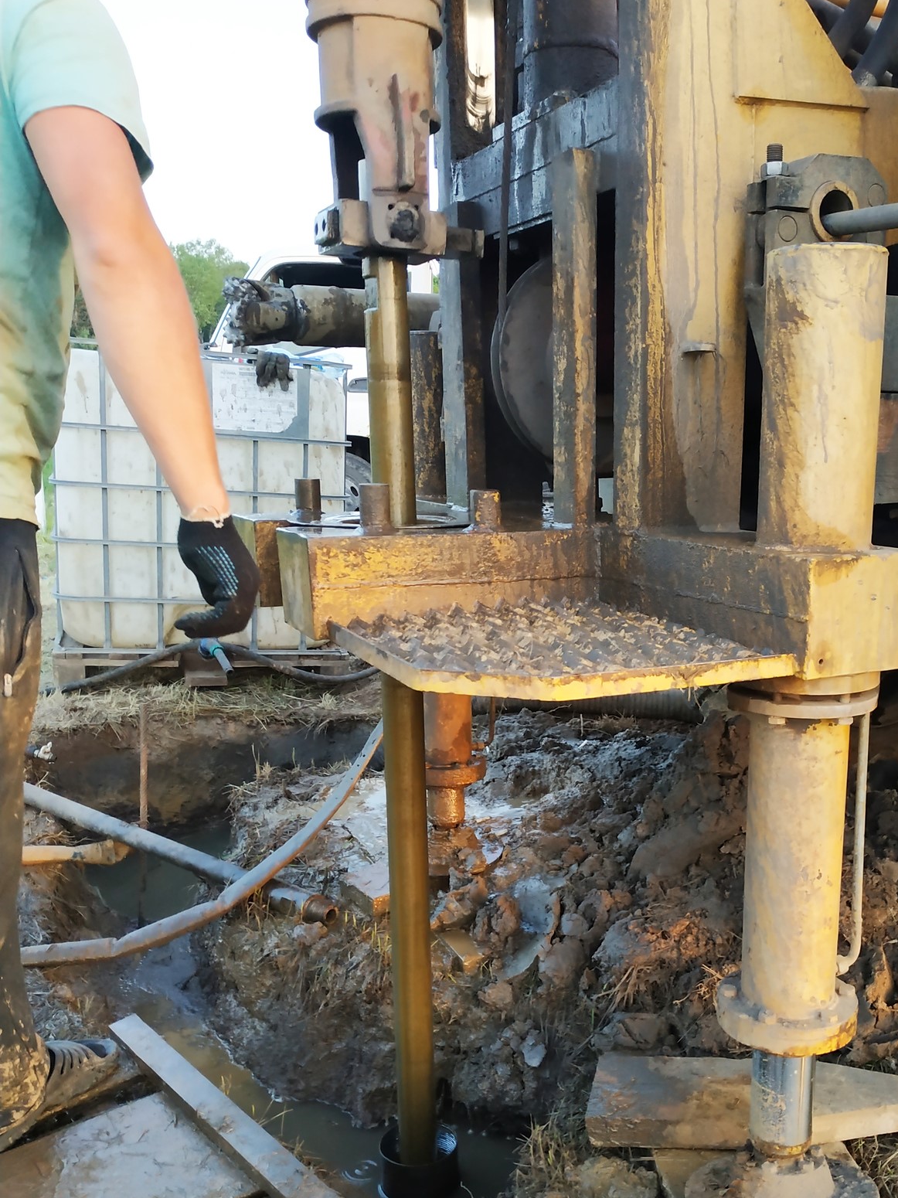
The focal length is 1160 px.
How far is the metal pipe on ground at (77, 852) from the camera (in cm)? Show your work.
Edges: (22, 853), (131, 851)
Physical span ≈ 36.9 cm
Span in pixels = √((131 − 22)² + (853 − 851)²) = 109 px
Distance from the camera = focal length × physical span / span in pixels = 1160 × 36.9 / 109 = 392.7 cm
